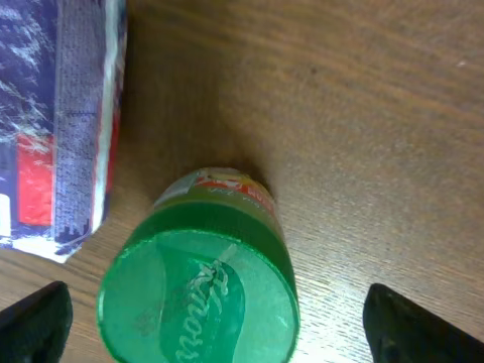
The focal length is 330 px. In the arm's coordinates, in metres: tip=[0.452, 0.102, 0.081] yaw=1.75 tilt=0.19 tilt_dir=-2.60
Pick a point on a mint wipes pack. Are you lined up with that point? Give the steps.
Mint wipes pack: at (11, 65)
Where the gripper would land: (215, 300)
Error right in the picture ≈ -0.074 m
Error up in the picture ≈ 0.068 m
Picture right, in the arm's axes = (cos(yaw), sin(yaw)) = (cos(1.75), sin(1.75)) = (-0.178, 0.984)
Picture up, in the arm's axes = (-sin(yaw), cos(yaw)) = (-0.984, -0.178)
Move = error right · picture right + error up · picture up = -0.074 · (-0.178, 0.984) + 0.068 · (-0.984, -0.178) = (-0.054, -0.085) m
Target = tip + move = (0.452, 0.102) + (-0.054, -0.085) = (0.398, 0.017) m
Distance to move = √((-0.054)² + (-0.085)²) = 0.101 m
Lined up (within 0.02 m)? 0.101 ≥ 0.02, so no
